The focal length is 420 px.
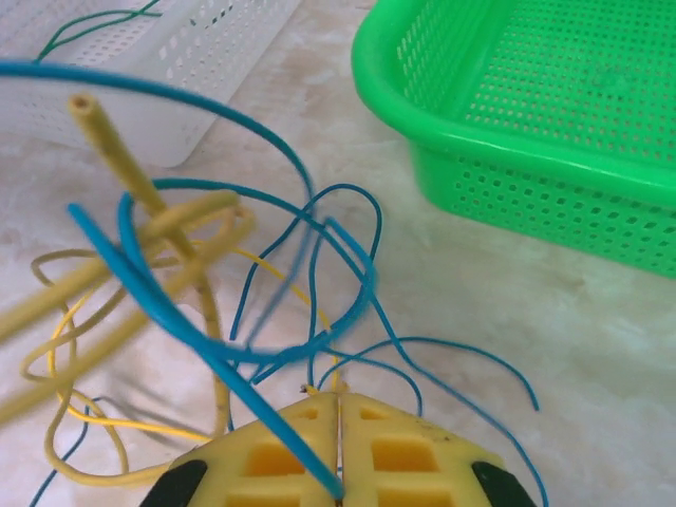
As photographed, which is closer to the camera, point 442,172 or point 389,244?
point 442,172

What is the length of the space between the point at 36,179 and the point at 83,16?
19.2cm

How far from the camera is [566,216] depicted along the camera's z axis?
0.644 feet

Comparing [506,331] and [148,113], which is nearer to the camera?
[506,331]

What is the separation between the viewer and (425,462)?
70 millimetres

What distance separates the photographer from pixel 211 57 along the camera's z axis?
266 millimetres

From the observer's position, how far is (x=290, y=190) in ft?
0.920

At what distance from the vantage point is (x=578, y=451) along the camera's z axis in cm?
18.4

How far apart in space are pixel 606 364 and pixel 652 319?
0.037 m

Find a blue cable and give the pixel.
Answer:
(157, 304)

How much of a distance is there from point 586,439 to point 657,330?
0.070 metres

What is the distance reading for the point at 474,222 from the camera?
252mm

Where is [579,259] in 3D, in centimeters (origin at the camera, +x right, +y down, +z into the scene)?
(13.6, 0.1, 23.2)

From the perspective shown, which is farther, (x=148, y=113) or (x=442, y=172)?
(x=148, y=113)

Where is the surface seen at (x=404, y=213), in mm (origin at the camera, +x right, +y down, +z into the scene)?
(41, -28, 261)

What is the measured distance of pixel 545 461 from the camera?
18.3 centimetres

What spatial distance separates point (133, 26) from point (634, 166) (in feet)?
1.453

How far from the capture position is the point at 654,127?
269 millimetres
